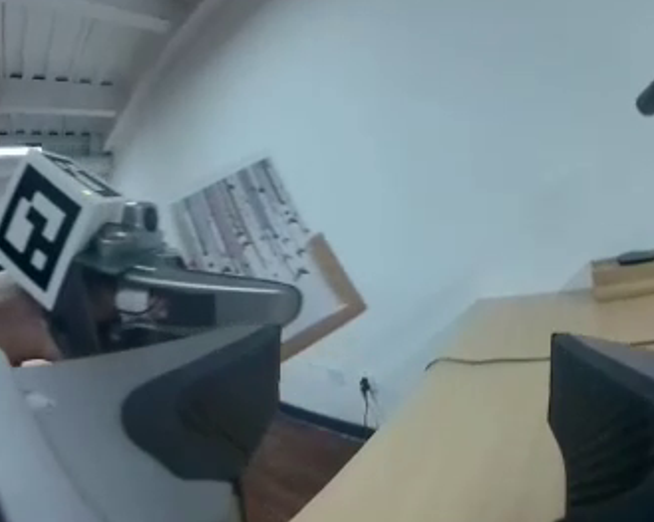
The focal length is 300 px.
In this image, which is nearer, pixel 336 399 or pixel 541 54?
pixel 541 54

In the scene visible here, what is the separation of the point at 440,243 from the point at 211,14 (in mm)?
2094

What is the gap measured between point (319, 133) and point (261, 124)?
0.428m

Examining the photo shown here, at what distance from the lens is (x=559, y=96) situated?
1.887 feet

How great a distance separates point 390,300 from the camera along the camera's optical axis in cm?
117.5

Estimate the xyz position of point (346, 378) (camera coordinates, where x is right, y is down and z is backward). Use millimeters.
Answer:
(81, 572, -1495)

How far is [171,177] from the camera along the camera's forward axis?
2.434 metres

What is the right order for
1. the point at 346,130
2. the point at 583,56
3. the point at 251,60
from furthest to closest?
the point at 251,60, the point at 346,130, the point at 583,56

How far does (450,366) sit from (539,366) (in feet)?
0.607

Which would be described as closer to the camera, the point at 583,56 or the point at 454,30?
the point at 583,56

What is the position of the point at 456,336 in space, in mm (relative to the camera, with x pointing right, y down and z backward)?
(316, 202, -728)

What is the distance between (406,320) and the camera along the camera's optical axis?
1.151 m

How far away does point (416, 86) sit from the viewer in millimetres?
861

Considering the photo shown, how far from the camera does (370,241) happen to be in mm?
1165

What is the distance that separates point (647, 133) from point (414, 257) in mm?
829

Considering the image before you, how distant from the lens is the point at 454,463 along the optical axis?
36.9 centimetres

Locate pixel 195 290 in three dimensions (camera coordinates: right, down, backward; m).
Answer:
(-0.066, 0.016, -0.158)

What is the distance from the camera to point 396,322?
118.7cm

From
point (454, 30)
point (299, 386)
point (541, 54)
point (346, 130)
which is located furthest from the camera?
point (299, 386)

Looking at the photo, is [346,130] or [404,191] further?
[346,130]

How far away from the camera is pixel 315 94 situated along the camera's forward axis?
117.4cm

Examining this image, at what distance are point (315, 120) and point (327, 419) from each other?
5.275 ft

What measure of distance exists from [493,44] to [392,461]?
40.77 inches
